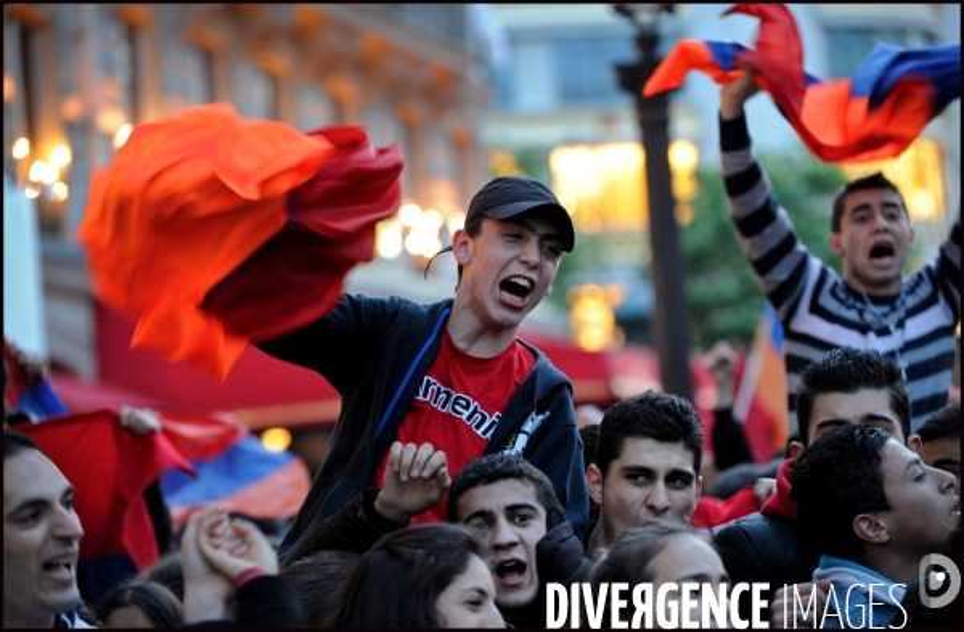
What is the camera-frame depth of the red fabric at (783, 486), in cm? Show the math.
Edge pixels: (791, 457), (791, 519)
Actual size across the line of sight ≈ 18.3 cm
Apparent size = 519 − 457 = 62 px
Focal length ≈ 1650 px
Distance = focal length × actual size / apparent size = 1650 × 18.3 / 62 = 487.0 cm
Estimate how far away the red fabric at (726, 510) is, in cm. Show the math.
Edge pixels: (691, 519), (757, 497)
Actual size across the line of sight ≈ 25.2 cm
Apparent size = √((757 − 691)² + (519 − 497)²) = 70 px
Distance = focal length × actual size / apparent size = 1650 × 25.2 / 70 = 594.0 cm
